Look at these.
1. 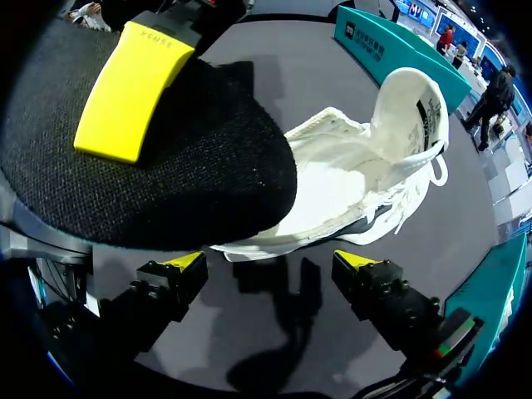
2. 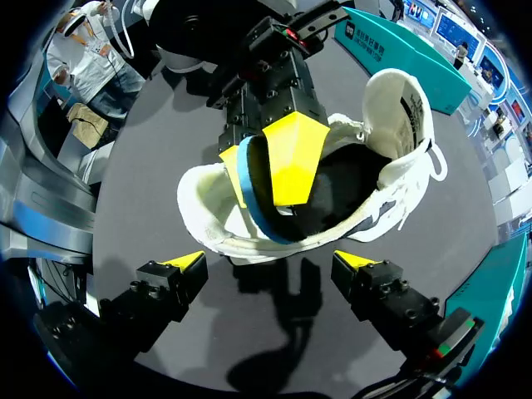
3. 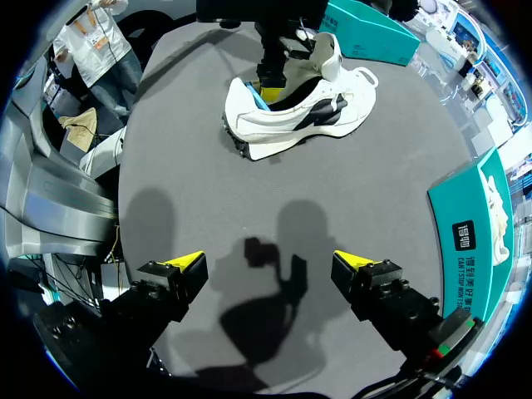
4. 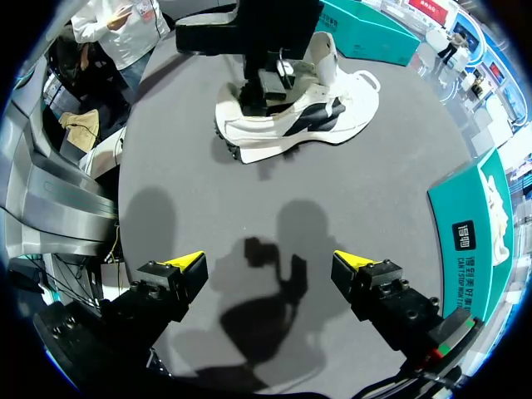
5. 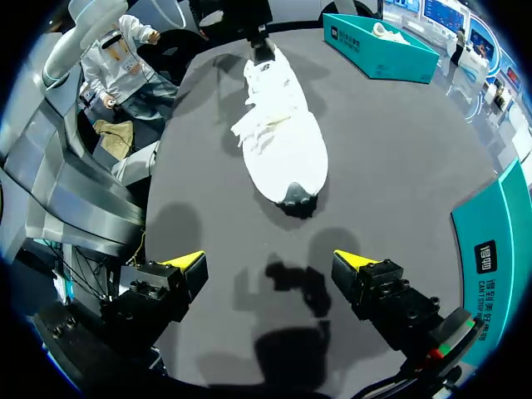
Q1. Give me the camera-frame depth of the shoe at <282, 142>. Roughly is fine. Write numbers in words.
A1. Eight inches.

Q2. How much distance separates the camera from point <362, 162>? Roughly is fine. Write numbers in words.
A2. Eleven inches.

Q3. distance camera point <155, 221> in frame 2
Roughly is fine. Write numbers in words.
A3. Eight inches.

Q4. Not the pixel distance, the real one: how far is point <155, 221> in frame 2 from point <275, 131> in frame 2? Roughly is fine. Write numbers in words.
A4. Nine inches.

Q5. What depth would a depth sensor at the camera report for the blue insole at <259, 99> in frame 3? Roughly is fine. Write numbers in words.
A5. Eight inches.

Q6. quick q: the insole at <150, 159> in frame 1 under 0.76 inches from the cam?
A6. No.

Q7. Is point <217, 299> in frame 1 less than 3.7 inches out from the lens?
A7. No.

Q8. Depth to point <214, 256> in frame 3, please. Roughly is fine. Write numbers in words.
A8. Nine inches.

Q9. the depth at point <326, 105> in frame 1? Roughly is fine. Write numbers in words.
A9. Ten inches.

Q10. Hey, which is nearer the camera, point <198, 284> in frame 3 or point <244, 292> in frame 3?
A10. Point <198, 284> in frame 3.

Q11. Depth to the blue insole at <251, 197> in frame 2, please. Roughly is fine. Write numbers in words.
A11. Three inches.

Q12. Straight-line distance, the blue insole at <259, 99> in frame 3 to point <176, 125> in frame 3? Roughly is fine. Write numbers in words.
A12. Eight inches.

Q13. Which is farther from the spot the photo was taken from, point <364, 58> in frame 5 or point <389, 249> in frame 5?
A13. Point <364, 58> in frame 5.

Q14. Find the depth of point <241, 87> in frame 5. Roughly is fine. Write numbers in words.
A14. Seventeen inches.

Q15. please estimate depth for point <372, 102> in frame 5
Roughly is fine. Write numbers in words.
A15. Thirteen inches.

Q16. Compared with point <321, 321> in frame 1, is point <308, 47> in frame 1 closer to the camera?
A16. No.

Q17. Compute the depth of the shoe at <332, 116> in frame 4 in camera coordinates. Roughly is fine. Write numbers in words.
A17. Nine inches.

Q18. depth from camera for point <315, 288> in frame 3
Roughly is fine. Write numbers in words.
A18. Nine inches.

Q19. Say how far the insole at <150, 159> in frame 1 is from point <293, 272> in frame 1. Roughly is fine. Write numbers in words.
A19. Seven inches.

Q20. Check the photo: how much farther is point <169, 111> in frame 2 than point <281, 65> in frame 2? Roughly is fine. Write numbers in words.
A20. Eight inches.

